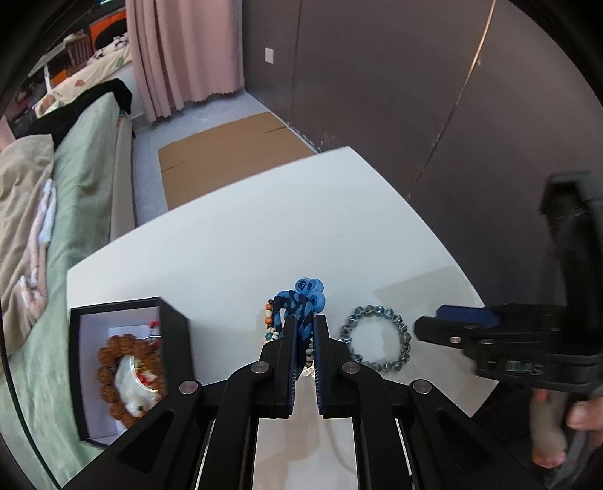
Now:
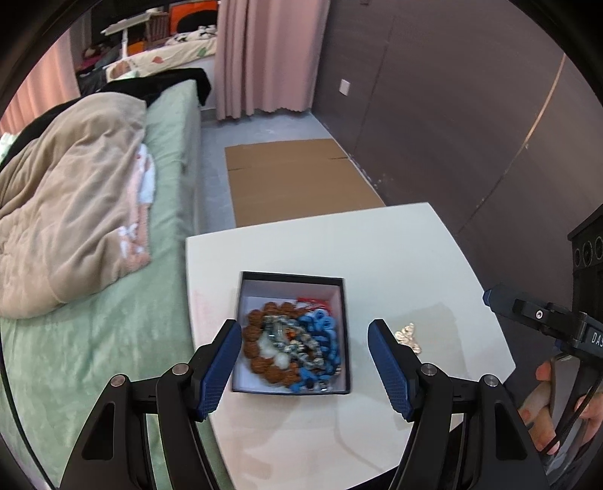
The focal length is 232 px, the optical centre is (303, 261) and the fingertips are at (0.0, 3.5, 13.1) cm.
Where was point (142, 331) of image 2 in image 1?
[49, 377]
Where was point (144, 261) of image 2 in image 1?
[42, 306]
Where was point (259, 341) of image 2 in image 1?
[115, 384]
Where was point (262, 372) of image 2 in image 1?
[120, 419]
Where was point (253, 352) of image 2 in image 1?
[110, 396]
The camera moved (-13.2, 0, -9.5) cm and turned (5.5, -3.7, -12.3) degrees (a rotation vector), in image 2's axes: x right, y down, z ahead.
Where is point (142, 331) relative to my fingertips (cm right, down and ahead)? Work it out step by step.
In image 1: (49, 377)
Lens distortion: too large to triangulate
Depth ≈ 22.5 cm
Right of the camera ≈ -19.8 cm
Down from the camera ≈ 8.6 cm
Offset = (right, down, depth) - fingertips = (-19.8, 8.6, 22.5) - (0.0, 3.5, 13.1) = (-19.8, 5.1, 9.4) cm
Between the fingers? no
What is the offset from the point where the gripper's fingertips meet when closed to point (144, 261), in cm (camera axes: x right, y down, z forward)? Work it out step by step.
In image 1: (42, 306)
Lens distortion: too large to triangulate
Depth ≈ 26.5 cm
Right of the camera ≈ -21.8 cm
Down from the camera ≈ 0.0 cm
Offset = (right, down, depth) - fingertips = (-21.8, 0.0, 26.5) - (0.0, 3.5, 13.1) = (-21.8, -3.5, 13.4) cm
Between the fingers? no
